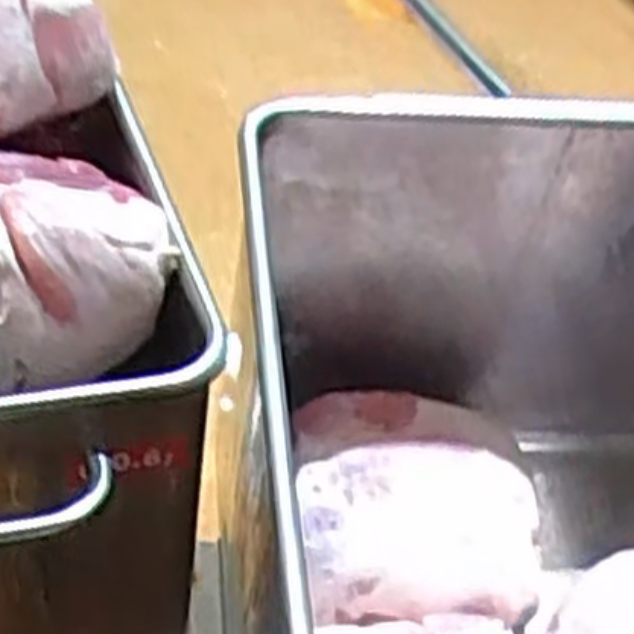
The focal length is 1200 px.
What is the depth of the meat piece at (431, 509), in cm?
134.3
